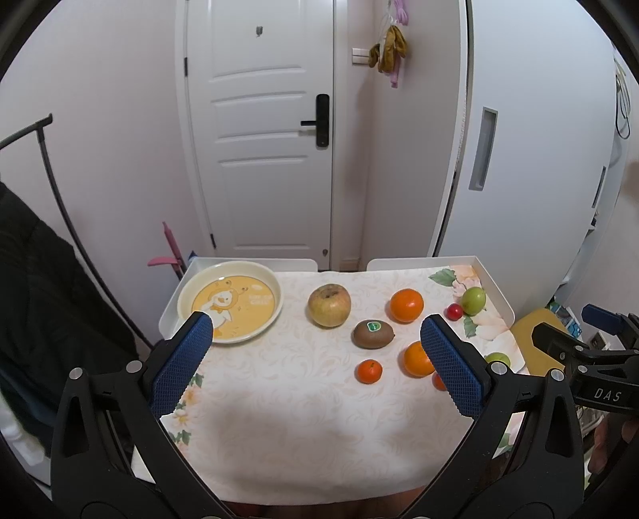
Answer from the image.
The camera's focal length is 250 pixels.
In camera coordinates, the point at (331, 100) has a depth of 103.7 centimetres.
Measured from the camera, the closer of the point at (211, 242) and the point at (266, 364) is the point at (266, 364).
Along the camera's viewing axis, the point at (527, 258) is 61.4 centimetres out.
